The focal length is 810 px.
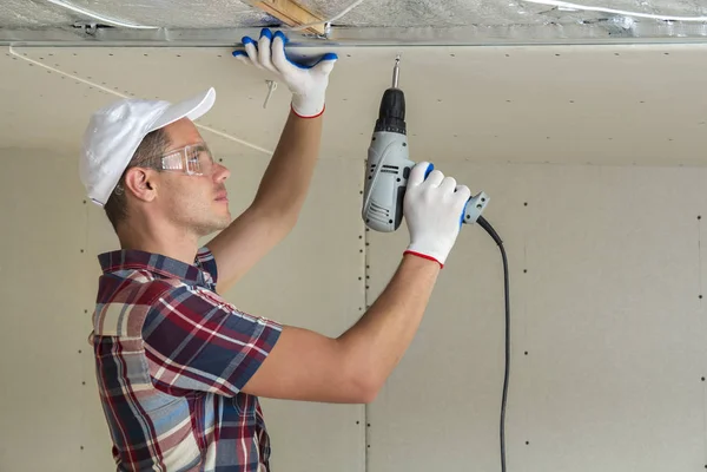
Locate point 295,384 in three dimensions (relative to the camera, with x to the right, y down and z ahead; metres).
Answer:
(-0.08, 0.21, 1.14)

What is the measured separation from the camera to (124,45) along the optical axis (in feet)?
4.57

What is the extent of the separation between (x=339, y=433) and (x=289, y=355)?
1.60 meters

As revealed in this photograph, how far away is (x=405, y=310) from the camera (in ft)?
3.85

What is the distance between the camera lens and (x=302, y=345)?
1.14m

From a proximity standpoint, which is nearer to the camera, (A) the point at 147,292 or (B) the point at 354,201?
(A) the point at 147,292

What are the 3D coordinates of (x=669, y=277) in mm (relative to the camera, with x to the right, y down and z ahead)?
(968, 128, 2479)

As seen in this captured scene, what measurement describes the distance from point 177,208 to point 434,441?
1586 millimetres

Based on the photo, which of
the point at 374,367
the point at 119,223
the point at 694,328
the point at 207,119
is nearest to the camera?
the point at 374,367

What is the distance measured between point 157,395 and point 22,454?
1940 millimetres

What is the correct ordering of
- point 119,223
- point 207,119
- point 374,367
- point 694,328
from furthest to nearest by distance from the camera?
point 694,328 → point 207,119 → point 119,223 → point 374,367

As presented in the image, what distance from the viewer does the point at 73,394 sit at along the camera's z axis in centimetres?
282

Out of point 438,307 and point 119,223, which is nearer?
point 119,223

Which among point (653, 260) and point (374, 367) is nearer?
point (374, 367)

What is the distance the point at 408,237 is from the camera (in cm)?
259

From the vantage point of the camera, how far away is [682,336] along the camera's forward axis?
2457 millimetres

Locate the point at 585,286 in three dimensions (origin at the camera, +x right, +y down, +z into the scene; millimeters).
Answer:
(723, 156, 2531)

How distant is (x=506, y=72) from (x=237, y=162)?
1492 mm

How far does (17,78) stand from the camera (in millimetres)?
1636

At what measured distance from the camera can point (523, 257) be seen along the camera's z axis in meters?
2.56

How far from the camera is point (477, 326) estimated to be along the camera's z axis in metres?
2.59

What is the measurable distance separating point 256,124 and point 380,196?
2.79ft

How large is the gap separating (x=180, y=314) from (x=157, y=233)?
0.22 metres
